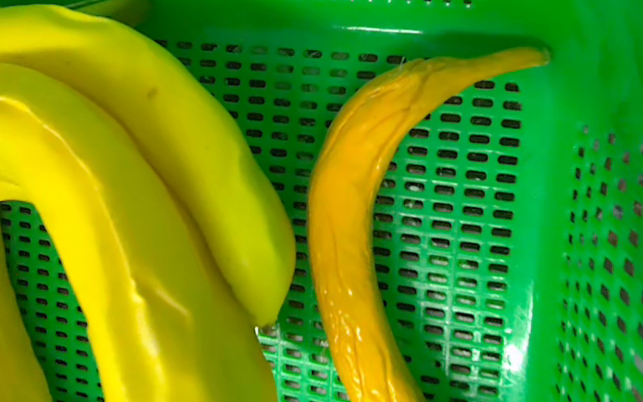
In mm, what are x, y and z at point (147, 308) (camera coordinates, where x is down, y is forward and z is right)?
(25, 158, -45)

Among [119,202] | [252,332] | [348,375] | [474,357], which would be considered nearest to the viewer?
[119,202]

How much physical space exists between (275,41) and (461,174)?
9.2 cm

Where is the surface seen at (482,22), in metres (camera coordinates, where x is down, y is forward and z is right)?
(-0.061, 0.194, 0.059)

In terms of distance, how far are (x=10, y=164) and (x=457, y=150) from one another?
0.15m

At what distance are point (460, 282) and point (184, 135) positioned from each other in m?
0.12

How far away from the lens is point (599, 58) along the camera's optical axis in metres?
0.16

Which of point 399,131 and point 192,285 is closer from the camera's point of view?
point 192,285

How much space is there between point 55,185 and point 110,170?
0.01 meters

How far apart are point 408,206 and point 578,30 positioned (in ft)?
0.31

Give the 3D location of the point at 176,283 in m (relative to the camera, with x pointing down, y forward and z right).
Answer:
(0.020, 0.163, -0.039)

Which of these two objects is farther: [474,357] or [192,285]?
[474,357]

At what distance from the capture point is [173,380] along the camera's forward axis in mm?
157

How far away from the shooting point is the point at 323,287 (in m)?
0.21

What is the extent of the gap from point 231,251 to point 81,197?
46mm

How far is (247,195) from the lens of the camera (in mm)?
186

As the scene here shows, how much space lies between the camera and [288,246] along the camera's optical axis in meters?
0.19

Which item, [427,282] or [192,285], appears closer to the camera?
[192,285]

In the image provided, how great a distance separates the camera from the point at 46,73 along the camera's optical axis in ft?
0.60

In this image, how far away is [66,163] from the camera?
163 millimetres

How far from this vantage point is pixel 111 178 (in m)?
0.16

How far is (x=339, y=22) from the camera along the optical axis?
8.53 inches

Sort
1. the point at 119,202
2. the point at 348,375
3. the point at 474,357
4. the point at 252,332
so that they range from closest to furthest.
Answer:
1. the point at 119,202
2. the point at 252,332
3. the point at 348,375
4. the point at 474,357
